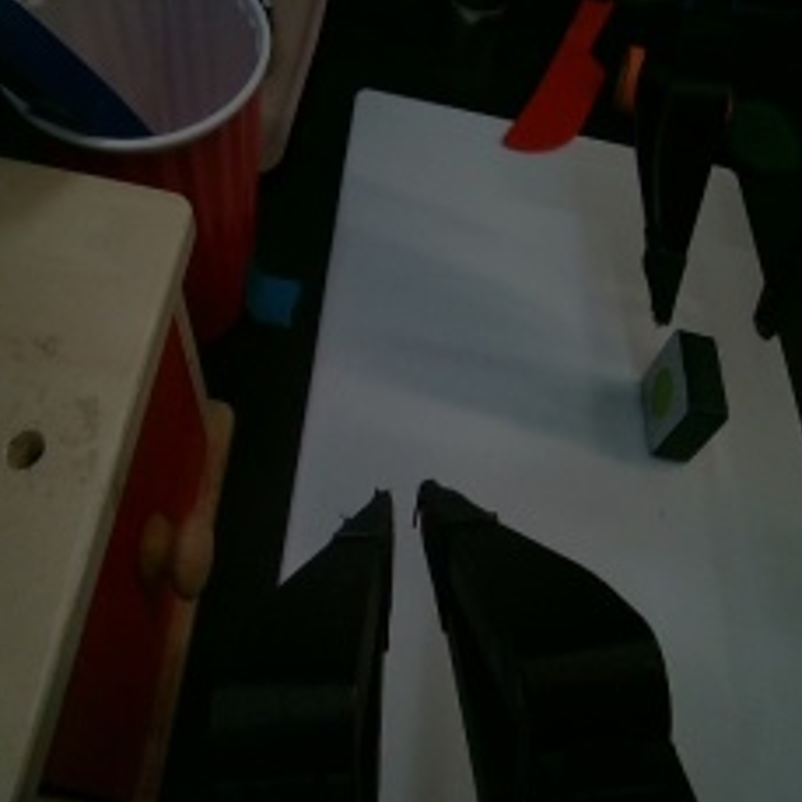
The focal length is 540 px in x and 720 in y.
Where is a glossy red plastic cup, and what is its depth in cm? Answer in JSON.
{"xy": [187, 50], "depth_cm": 24.4}
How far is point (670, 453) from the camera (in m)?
0.27
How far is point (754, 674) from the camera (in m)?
0.23
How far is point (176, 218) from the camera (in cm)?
16.7
